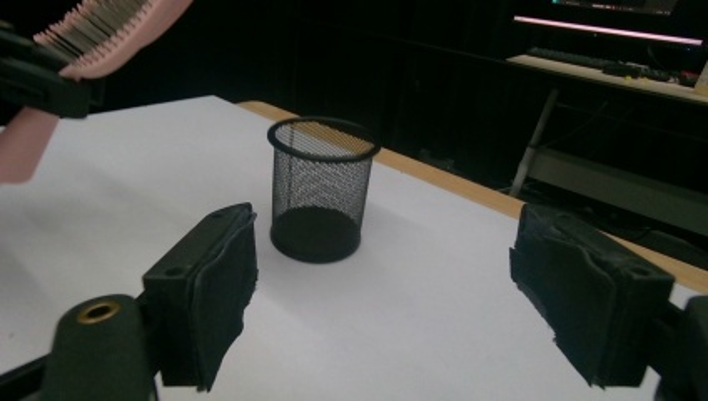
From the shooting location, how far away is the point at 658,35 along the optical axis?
3.965 ft

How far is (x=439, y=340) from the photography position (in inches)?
9.88

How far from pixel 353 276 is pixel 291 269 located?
5.0 centimetres

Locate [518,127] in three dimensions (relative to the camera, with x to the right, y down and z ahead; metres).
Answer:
(0.844, -0.371, 1.850)

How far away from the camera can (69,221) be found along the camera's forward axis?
0.312m

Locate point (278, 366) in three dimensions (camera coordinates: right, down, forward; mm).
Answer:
(-46, 101, 219)

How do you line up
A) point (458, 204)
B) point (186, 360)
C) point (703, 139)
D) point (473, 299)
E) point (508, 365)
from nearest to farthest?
1. point (186, 360)
2. point (508, 365)
3. point (473, 299)
4. point (458, 204)
5. point (703, 139)

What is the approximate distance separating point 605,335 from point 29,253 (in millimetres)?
359

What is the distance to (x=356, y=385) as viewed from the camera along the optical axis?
8.48 inches

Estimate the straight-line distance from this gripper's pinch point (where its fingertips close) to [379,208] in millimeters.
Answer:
283

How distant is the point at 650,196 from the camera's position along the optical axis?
4.581 feet

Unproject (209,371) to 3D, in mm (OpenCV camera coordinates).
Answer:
(-27, 33, 69)

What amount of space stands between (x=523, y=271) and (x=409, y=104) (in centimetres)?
159.2

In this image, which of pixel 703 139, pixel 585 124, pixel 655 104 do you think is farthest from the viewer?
pixel 585 124

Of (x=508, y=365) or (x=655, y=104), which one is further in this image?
(x=655, y=104)

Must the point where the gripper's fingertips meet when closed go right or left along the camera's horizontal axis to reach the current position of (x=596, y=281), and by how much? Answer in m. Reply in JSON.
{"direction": "right", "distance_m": 0.037}

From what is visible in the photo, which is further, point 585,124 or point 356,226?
point 585,124

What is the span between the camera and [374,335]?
24.8cm

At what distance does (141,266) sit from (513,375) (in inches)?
10.90

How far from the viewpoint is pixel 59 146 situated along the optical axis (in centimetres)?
42.3

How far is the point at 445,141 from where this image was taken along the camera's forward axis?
2126 mm

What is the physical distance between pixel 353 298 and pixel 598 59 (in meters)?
1.454

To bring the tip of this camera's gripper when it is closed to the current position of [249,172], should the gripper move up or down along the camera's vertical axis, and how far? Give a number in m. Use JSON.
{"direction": "up", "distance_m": 0.039}

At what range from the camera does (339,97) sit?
161.5cm

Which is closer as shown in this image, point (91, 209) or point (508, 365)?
point (508, 365)

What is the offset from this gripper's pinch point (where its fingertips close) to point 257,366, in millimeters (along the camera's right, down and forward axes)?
(-66, 94, 105)

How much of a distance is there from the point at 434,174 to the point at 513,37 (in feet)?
5.100
